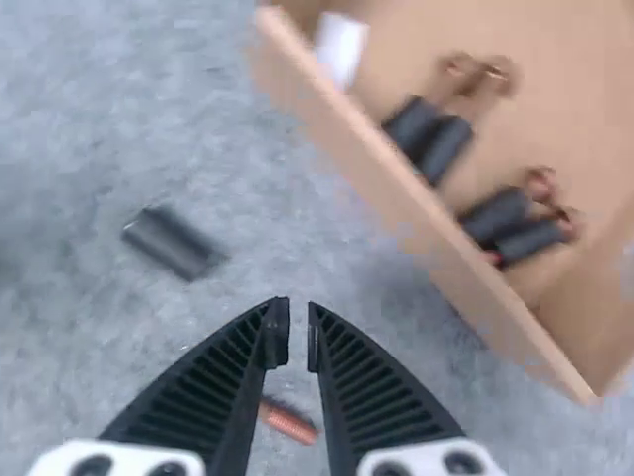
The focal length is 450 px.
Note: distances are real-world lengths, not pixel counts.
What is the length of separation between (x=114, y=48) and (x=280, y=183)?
89 millimetres

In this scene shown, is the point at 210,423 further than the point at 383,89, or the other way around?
the point at 383,89

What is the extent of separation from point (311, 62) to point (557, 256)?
178 mm

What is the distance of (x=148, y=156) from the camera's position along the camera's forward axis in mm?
197

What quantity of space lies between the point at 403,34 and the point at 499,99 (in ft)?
0.194

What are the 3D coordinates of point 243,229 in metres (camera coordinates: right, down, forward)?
(-0.034, -0.004, 0.208)

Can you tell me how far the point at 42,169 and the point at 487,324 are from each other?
203 millimetres

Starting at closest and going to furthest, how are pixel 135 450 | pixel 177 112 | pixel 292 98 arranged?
pixel 135 450
pixel 292 98
pixel 177 112

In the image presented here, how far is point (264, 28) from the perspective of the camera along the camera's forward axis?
0.471 ft

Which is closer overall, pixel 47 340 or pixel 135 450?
pixel 135 450

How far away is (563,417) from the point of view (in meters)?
0.254

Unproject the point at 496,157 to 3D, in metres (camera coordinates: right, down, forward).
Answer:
(0.093, -0.041, 0.231)

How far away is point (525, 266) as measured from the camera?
0.238m

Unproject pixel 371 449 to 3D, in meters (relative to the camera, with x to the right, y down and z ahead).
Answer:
(0.010, 0.038, 0.081)

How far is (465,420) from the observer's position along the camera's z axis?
241 millimetres

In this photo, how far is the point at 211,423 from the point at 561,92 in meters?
0.241

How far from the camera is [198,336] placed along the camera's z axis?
207mm

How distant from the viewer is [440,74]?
22.1 centimetres

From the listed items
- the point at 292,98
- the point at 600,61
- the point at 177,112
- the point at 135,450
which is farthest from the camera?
the point at 600,61

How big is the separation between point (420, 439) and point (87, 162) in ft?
0.571

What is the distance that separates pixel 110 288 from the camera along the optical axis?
19.8cm

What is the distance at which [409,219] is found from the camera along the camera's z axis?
6.94 inches

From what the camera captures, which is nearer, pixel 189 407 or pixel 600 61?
pixel 189 407
